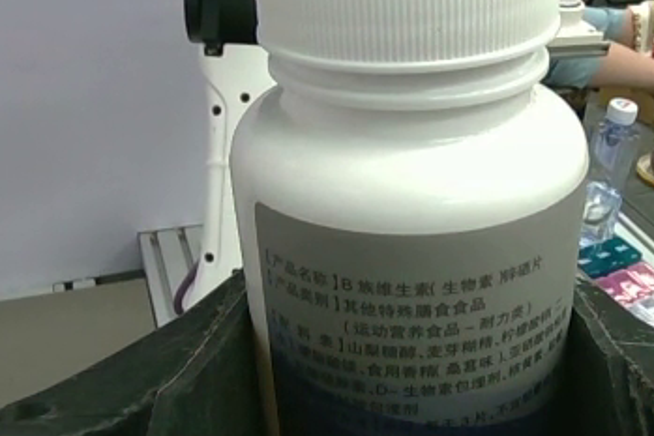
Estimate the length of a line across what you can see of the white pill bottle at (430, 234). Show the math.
Physical span: about 4.6 cm
Opposite edges: (244, 258), (580, 216)
Apparent span = sqrt((580 - 244)^2 + (258 - 216)^2) = 339 px
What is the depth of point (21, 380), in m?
0.632
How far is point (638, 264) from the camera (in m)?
0.794
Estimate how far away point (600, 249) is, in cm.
80.6
